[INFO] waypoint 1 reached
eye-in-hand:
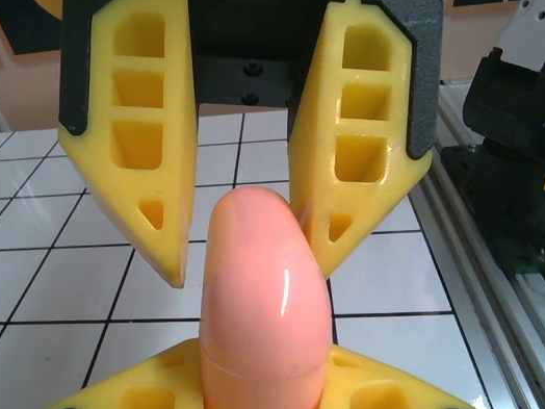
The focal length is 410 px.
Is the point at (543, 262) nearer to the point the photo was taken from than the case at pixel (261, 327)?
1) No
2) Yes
1)
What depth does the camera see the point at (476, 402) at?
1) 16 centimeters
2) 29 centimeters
2)
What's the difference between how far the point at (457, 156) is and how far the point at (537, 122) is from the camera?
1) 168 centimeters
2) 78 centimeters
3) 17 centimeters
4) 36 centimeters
3)
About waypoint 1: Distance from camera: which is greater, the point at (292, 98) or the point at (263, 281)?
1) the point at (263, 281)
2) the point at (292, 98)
2)
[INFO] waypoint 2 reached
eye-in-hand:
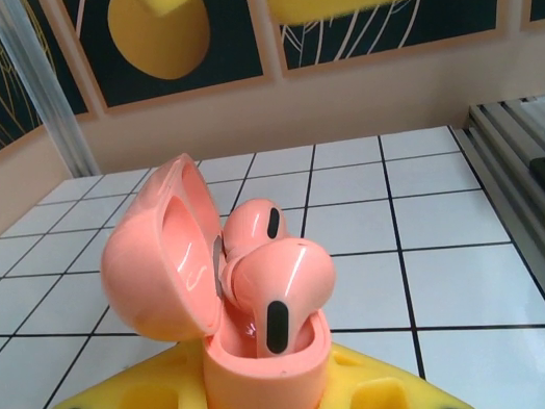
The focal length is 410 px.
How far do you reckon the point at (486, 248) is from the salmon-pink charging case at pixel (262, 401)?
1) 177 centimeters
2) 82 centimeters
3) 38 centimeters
3)
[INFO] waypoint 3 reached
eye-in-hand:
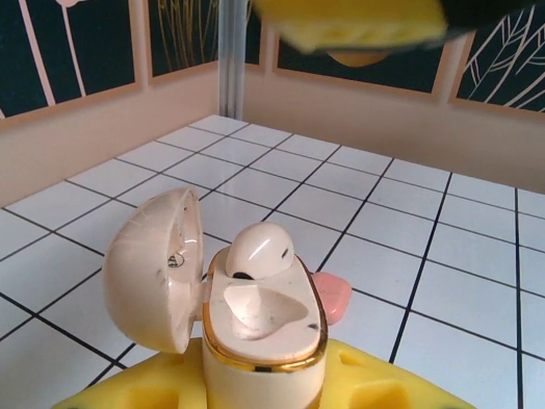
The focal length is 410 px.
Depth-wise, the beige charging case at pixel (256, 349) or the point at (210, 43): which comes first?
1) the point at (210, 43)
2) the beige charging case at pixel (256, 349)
2)
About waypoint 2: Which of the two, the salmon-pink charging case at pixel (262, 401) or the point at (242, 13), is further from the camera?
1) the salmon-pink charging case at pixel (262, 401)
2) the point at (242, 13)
2)
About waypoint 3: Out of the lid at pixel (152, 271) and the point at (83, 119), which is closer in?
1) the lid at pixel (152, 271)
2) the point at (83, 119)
1)
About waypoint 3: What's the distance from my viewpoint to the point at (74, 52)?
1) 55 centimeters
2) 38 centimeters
1)
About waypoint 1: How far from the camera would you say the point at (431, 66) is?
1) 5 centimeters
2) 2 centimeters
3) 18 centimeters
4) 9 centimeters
4)
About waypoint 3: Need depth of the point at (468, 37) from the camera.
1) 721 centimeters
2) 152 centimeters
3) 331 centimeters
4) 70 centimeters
4)
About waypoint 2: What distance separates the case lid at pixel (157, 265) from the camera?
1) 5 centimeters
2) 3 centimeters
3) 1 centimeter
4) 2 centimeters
1)
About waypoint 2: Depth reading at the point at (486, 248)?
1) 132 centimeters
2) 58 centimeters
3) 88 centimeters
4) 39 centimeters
4)
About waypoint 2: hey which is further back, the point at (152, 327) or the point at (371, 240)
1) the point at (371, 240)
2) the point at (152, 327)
1)
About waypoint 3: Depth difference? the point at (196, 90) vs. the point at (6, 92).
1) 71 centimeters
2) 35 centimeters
2)
